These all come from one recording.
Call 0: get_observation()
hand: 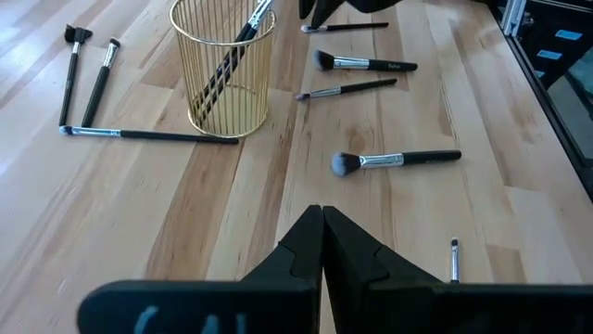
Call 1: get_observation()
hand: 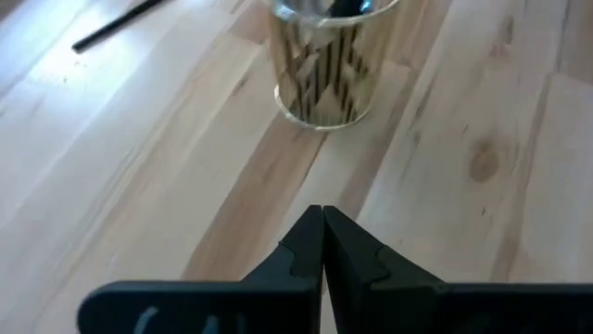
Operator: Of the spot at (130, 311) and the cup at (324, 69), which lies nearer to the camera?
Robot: The spot at (130, 311).
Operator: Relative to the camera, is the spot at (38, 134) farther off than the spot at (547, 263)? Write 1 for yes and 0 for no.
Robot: 1
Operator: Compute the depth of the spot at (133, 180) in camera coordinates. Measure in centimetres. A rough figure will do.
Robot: Approx. 22 cm.
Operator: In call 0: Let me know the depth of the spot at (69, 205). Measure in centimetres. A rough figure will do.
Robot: Approx. 23 cm.
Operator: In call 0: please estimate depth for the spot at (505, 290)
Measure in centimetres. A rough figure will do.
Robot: Approx. 4 cm.
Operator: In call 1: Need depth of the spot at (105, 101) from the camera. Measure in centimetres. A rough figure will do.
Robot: Approx. 24 cm.
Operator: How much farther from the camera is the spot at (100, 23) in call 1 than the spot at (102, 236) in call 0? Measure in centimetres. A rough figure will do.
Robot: 6 cm.
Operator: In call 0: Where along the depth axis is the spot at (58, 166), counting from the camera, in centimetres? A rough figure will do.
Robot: Approx. 24 cm.
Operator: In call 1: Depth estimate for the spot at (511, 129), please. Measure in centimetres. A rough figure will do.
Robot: Approx. 22 cm.
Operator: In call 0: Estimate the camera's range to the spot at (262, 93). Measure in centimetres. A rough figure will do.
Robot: Approx. 27 cm.
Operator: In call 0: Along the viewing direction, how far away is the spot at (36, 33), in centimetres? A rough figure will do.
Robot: Approx. 33 cm.
